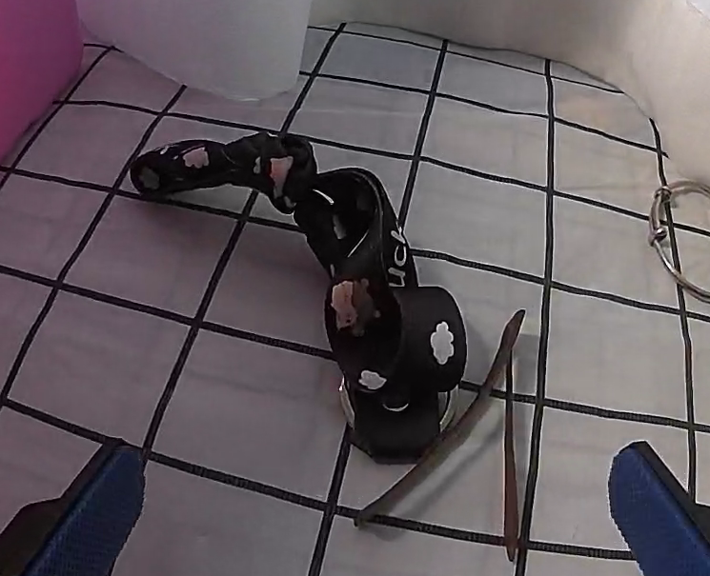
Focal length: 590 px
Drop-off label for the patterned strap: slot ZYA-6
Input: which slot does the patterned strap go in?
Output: Slot ZYA-6
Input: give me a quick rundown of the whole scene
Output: A curled black strap with cloud-like patches lies in the middle of a white surface with a black grid, with thin brown strips next to it. A silver ring-shaped piece is partly in view on the right, and there are white and pink objects along the top and left edges. Two gripper fingers show at the bottom corners.
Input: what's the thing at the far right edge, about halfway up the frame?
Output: A silver metal bangle or ring
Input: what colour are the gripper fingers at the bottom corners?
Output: The gripper fingers are blue with some black.
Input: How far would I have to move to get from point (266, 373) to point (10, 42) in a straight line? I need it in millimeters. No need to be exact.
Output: Roughly 142 mm in a straight line.
